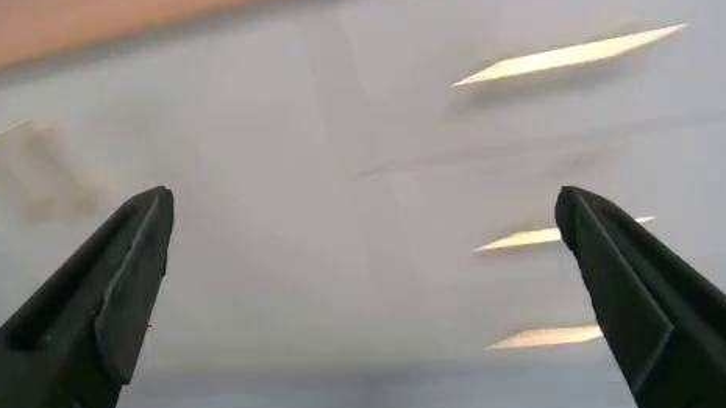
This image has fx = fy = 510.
The z-distance from the camera to the point at (323,261) is seventy-one centimetres.
The image puts the point at (359,121) at a depth of fifty-six centimetres.
The estimated depth of the point at (451,294) from the camera is seventy-four centimetres.
